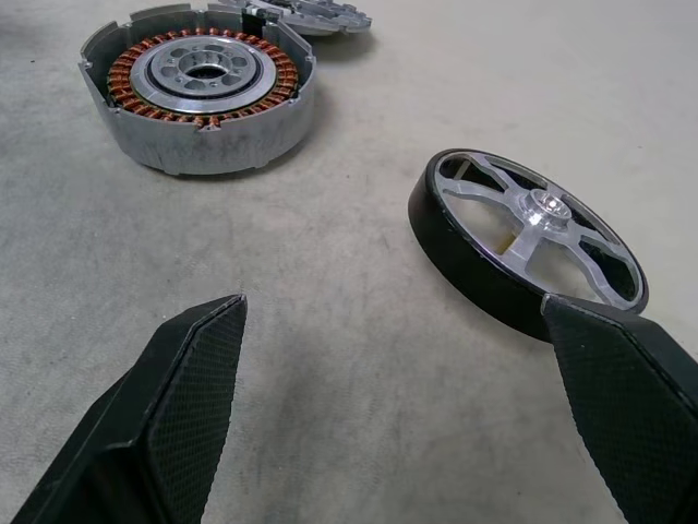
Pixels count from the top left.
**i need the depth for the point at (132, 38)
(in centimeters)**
I'd estimate 17 centimeters.

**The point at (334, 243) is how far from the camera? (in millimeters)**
143 millimeters, roughly.

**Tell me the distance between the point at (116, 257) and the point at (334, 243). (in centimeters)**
approx 7 centimeters

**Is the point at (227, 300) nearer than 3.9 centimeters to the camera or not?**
No

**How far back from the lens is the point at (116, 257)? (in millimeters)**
Estimated at 128 millimeters.

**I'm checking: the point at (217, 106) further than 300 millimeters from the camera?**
No

